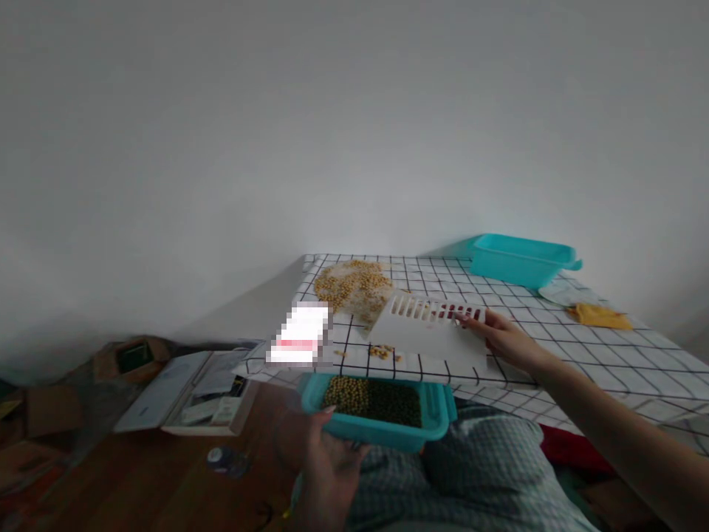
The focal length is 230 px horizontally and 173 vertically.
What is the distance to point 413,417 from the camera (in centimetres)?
36.2

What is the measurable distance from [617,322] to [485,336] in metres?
0.305

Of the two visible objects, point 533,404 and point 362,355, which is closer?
point 362,355

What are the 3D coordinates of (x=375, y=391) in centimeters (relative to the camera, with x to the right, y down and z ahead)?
(3.8, 29.3, 40.7)

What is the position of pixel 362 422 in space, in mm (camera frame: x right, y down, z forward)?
(11, 263, 293)

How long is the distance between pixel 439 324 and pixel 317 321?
200mm

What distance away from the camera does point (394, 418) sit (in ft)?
1.166

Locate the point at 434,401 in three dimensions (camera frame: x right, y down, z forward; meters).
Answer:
(0.111, 0.249, 0.321)

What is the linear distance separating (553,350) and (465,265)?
1.045ft

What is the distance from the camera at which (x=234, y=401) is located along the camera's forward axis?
0.841 metres

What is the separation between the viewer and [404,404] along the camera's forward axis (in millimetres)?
385

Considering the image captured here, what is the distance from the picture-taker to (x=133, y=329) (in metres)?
1.126

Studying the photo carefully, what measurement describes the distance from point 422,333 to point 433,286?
0.676 feet

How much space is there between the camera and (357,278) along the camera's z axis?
0.542 metres

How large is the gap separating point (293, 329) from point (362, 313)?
0.130 metres

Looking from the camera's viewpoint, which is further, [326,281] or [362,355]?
[326,281]

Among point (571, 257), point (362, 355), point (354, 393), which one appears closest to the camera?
point (362, 355)

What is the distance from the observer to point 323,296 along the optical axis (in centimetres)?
49.6

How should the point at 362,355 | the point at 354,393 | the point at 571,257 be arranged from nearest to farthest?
1. the point at 362,355
2. the point at 354,393
3. the point at 571,257

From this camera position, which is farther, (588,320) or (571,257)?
(571,257)

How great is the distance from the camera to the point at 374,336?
379mm

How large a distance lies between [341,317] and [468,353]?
0.220 metres

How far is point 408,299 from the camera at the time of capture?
0.375 meters
